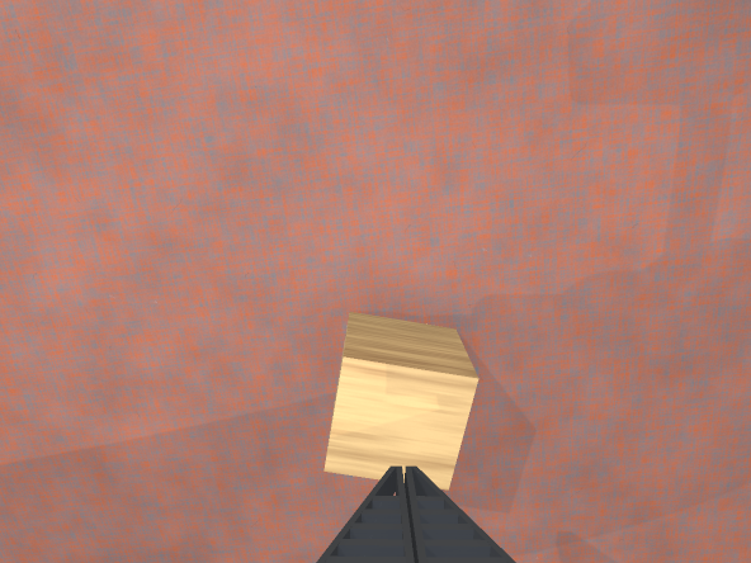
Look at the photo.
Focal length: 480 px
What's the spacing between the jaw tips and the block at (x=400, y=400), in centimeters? 7.0cm
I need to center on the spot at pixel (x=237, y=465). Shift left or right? left
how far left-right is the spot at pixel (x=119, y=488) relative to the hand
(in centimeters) 16.4cm to the left
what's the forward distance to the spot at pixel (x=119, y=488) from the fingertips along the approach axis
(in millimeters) 126mm
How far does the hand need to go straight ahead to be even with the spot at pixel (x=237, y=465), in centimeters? 12.6cm
